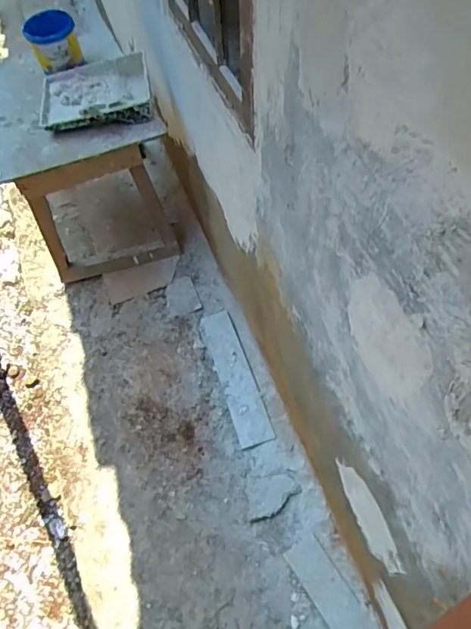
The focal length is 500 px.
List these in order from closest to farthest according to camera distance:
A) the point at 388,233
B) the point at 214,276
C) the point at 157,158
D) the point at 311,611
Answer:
the point at 388,233 → the point at 311,611 → the point at 214,276 → the point at 157,158

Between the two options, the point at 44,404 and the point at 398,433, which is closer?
the point at 398,433

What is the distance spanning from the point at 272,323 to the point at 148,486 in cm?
62.0

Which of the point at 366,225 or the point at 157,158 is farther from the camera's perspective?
the point at 157,158

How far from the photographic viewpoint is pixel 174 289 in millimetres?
1832

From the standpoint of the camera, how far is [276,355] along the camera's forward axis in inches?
57.16

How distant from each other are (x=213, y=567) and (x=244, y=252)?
0.869 meters

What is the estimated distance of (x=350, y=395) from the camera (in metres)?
0.940

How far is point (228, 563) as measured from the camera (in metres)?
1.374

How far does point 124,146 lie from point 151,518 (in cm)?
111.4

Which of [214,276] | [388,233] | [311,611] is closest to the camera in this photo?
[388,233]

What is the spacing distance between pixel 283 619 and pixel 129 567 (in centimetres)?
43.5

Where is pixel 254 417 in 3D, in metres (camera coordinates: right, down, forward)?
(0.061, 0.323, 1.570)

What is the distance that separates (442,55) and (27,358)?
5.609ft

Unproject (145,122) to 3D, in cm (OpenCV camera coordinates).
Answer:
(-27.9, -59.7, 155.2)

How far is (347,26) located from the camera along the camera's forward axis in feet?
1.898

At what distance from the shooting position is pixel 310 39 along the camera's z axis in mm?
671

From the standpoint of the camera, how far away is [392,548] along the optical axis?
0.969m

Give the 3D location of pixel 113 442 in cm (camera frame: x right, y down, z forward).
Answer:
(-38.3, 40.2, 156.4)

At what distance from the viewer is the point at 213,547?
1397 mm

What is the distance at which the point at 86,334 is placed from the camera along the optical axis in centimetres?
178.8

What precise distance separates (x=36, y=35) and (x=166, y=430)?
1364mm
